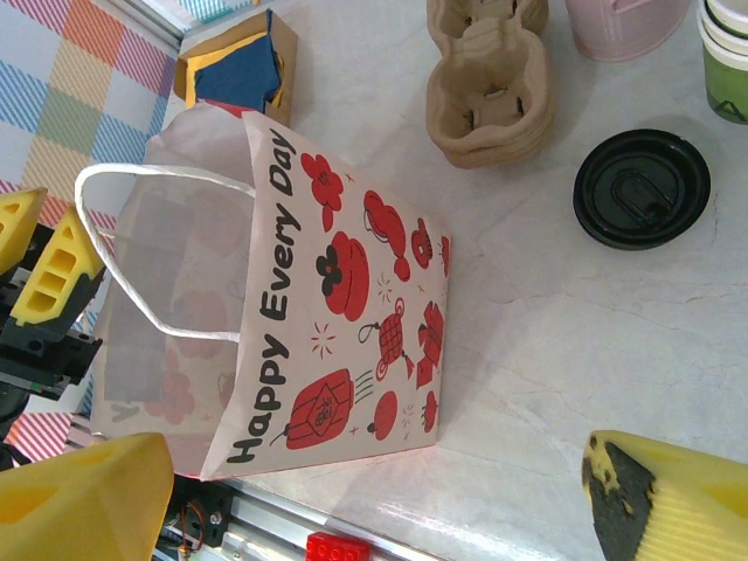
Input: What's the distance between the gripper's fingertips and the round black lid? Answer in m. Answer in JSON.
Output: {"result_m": 0.360}
